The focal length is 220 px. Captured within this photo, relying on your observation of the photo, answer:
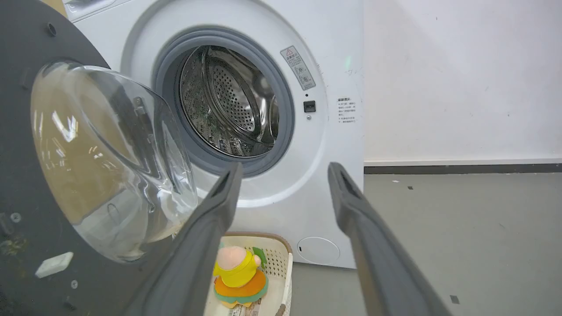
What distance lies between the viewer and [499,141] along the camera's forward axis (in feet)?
2.60

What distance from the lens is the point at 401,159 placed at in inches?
36.06

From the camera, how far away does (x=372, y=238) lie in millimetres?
70

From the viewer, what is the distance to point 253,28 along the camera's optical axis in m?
0.38

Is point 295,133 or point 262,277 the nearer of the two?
point 295,133

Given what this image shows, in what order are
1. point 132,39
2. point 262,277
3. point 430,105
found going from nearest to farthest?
point 132,39 < point 262,277 < point 430,105

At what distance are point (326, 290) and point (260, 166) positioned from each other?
38.2 centimetres

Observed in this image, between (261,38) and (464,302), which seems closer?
(261,38)

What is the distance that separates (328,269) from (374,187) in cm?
44.4

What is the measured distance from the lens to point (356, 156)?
0.42 meters

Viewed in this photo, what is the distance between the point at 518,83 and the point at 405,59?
0.40m

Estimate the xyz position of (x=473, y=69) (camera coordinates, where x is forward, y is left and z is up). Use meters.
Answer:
(0.710, -0.663, 0.299)

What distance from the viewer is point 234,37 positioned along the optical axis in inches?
15.45

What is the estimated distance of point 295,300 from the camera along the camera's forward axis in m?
0.56

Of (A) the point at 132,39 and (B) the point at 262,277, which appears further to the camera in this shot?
(B) the point at 262,277

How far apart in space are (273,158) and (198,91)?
1.658 feet

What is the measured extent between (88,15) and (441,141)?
1.15 metres

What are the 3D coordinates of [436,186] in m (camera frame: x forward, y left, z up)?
(0.852, -0.629, -0.120)

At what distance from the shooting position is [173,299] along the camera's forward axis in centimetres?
5.3

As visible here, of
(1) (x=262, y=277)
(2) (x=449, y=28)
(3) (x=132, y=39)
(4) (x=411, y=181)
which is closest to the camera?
(3) (x=132, y=39)

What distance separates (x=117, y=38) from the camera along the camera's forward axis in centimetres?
43.7

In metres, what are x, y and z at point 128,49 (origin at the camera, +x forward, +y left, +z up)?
(0.451, 0.326, 0.230)

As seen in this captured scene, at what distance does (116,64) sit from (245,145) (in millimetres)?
503
